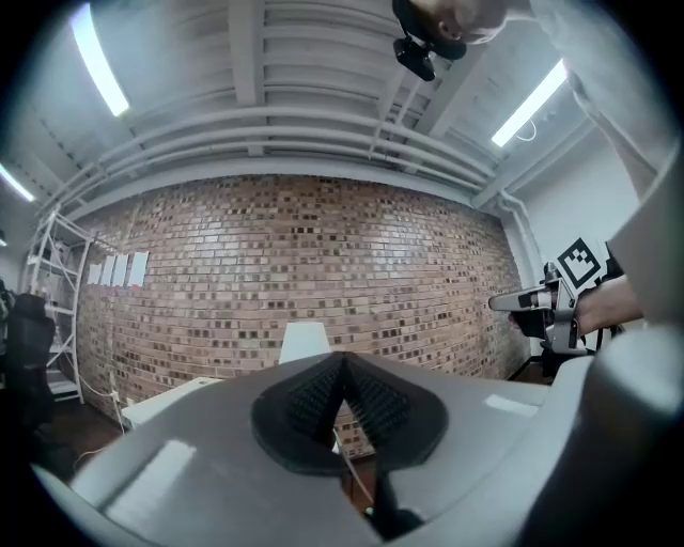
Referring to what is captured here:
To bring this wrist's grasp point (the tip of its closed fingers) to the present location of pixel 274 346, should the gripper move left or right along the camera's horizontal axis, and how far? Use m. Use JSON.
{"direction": "left", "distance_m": 0.424}

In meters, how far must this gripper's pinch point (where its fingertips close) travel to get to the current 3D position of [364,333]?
1.00

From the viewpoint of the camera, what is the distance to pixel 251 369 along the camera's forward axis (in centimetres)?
82.6

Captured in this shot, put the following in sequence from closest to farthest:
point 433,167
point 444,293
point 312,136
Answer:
point 312,136 → point 444,293 → point 433,167

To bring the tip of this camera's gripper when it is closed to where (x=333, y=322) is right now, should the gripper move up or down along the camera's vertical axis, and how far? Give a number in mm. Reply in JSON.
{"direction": "down", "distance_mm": 262}

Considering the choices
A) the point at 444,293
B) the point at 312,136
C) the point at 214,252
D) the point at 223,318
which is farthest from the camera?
the point at 444,293

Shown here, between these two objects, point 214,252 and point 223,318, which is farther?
point 214,252

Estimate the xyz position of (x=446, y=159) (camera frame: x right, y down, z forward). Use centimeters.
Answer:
(110.9, -121.8, 132.8)

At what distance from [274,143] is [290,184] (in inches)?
15.19

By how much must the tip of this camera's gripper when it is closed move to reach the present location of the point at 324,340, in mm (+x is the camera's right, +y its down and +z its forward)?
(-76, 202, 477)

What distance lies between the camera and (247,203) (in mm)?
1124

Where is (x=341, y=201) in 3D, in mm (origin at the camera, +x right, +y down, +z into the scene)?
(-5, -623, 1315)

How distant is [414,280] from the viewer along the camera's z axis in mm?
1244

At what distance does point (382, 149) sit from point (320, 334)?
5.871ft

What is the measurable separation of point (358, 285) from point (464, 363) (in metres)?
1.22

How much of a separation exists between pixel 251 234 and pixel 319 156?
3.558ft

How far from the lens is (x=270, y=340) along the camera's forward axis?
0.90m

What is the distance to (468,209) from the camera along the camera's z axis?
1.79 meters

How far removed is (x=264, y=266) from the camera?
1023 mm

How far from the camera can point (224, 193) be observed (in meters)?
1.11

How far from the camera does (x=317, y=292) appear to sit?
3.453ft

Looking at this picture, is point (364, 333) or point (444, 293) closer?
point (364, 333)

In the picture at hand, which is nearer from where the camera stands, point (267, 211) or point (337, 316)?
point (337, 316)

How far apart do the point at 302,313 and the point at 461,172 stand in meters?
2.24

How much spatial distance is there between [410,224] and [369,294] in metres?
0.81

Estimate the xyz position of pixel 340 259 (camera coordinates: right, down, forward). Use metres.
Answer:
(-0.012, -0.106, 1.155)

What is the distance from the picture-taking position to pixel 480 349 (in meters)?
1.21
